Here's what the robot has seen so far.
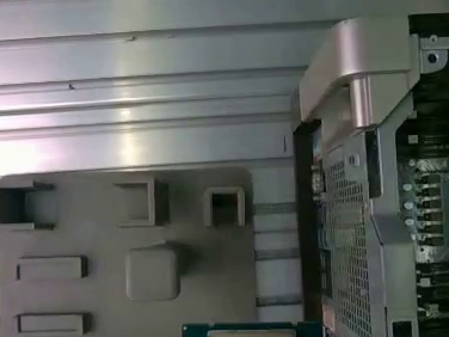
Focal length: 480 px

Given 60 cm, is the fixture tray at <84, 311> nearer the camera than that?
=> yes
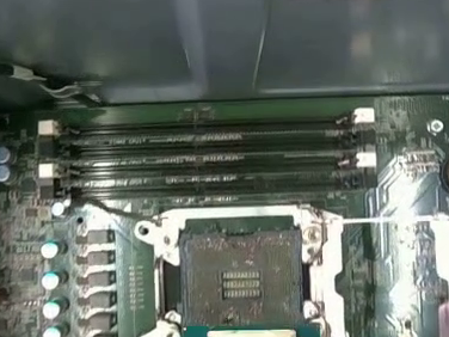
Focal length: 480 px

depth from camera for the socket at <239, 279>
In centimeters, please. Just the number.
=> 22.8
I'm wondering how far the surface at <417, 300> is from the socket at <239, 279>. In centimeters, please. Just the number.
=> 8.9
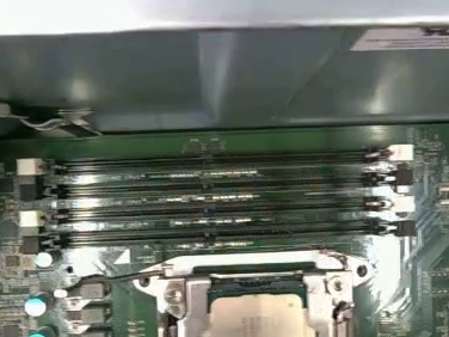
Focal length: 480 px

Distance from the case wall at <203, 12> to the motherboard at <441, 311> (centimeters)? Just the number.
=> 19.9
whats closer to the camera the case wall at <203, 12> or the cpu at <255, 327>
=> case wall
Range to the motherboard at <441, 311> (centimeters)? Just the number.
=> 20.8
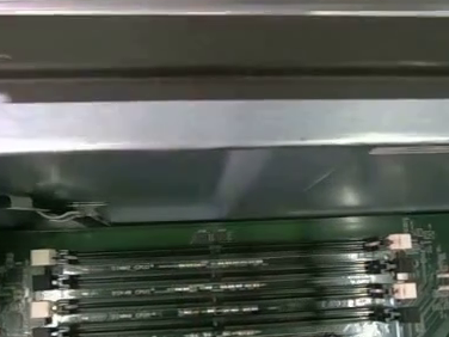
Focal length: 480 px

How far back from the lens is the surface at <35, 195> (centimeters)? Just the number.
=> 15.9
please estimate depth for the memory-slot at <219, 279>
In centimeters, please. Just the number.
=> 20.6
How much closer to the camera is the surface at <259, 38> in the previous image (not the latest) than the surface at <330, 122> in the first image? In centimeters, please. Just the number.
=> 24.3
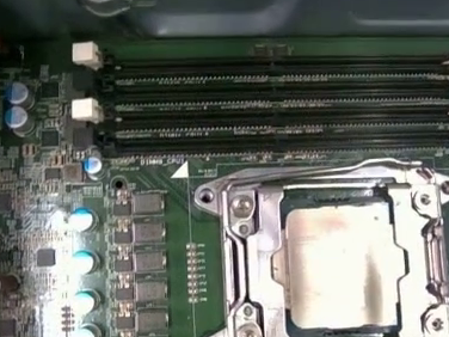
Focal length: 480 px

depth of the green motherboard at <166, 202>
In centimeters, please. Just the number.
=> 17.9
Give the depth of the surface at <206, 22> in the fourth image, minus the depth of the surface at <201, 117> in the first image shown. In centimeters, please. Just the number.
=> -35.3
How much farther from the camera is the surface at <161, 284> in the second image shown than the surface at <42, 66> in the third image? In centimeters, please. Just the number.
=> 10.0
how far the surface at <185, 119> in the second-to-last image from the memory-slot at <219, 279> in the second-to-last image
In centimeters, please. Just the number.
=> 15.2
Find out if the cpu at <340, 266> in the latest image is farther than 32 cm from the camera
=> no
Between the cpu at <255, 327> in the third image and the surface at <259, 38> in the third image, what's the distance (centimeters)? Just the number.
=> 13.5
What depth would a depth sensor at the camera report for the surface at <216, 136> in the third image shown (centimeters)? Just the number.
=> 20.7
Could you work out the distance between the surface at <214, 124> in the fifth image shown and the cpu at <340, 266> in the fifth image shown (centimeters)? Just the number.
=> 7.1
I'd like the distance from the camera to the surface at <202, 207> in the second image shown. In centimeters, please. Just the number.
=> 23.4
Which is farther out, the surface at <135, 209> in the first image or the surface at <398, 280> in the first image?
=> surface at <135, 209> in the first image
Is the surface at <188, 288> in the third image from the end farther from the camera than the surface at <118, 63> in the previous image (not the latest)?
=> yes
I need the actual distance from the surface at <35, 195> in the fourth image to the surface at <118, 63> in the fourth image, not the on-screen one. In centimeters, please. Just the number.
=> 10.9
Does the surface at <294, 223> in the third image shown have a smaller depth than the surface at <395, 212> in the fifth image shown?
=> no
